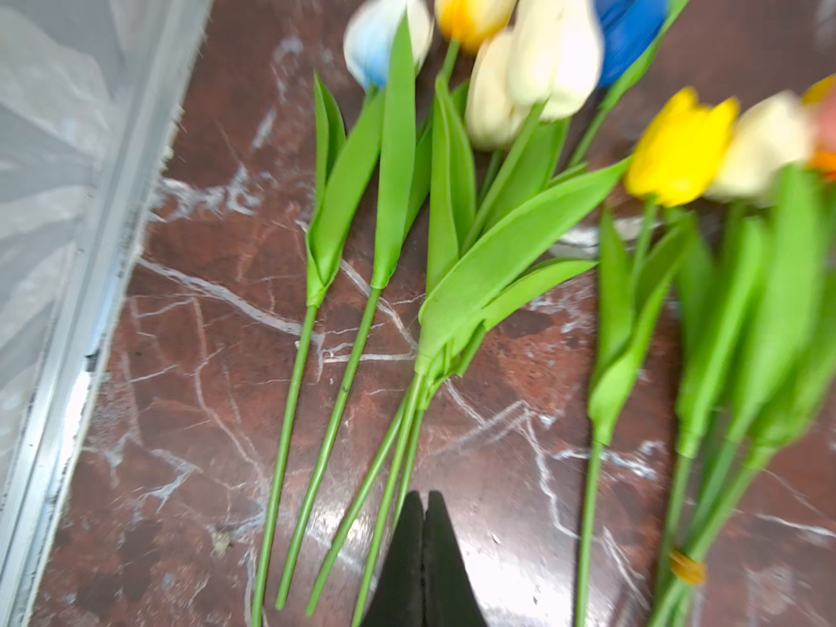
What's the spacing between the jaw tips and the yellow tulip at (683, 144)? 174 millimeters.
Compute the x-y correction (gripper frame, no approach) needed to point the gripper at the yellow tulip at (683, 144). 114 millimeters right, 80 millimeters up.
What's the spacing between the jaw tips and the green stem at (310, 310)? 115 millimeters.
